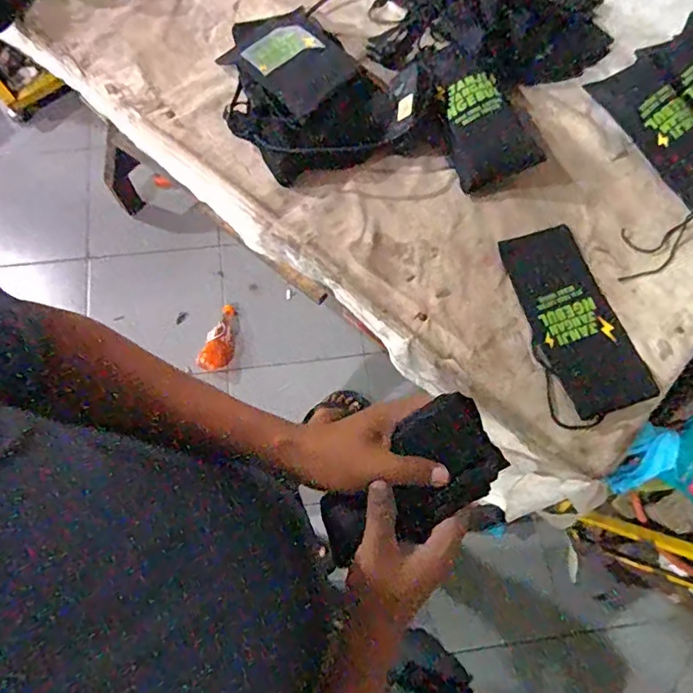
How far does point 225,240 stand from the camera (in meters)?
1.606

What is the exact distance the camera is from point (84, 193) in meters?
1.670

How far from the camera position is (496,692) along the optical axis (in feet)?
4.049

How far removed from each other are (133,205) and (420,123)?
1.264 m

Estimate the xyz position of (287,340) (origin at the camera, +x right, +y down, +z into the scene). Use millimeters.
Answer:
(-176, -18, 1557)

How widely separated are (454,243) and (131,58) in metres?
0.493

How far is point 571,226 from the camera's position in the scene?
0.602 metres

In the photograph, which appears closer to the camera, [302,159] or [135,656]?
[135,656]

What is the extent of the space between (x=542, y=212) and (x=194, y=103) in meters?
0.456

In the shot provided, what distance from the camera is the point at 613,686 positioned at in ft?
4.466

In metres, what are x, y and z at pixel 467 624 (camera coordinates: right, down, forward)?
(0.307, 0.707, 1.324)

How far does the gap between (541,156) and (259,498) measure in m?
0.493

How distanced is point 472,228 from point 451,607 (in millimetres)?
1115

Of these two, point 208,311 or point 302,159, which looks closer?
point 302,159

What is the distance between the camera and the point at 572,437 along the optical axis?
0.531 m

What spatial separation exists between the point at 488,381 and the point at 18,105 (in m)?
1.831

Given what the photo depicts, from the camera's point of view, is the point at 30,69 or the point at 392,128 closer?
the point at 392,128

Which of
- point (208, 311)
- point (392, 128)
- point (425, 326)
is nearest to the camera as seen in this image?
point (425, 326)

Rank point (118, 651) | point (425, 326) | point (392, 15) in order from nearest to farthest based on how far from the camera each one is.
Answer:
point (118, 651) < point (425, 326) < point (392, 15)

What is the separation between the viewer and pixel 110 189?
1585 mm

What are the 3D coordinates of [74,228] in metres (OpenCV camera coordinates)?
(-0.869, -0.378, 1.662)

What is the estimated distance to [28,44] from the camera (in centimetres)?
72.6

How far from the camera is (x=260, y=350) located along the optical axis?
1.564 m
